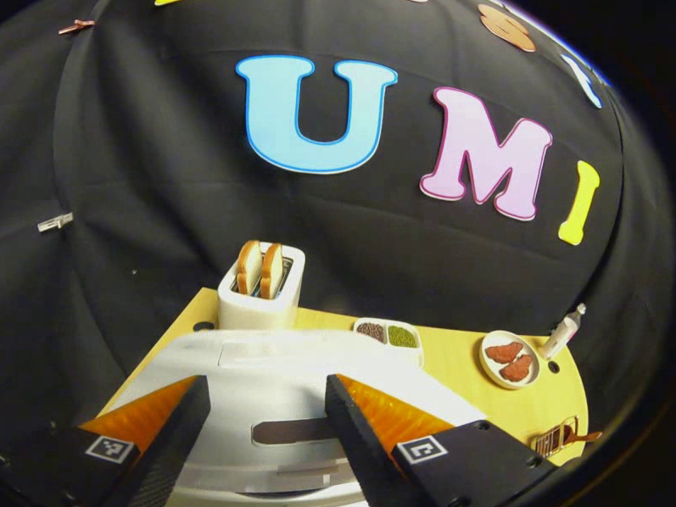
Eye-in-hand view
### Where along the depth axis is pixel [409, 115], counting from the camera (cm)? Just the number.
46

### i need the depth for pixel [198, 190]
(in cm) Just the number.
52

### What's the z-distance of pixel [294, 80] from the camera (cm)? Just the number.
42

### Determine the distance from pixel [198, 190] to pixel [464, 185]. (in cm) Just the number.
58

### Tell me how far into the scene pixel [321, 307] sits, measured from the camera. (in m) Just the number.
0.68

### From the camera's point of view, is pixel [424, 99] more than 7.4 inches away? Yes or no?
Yes.

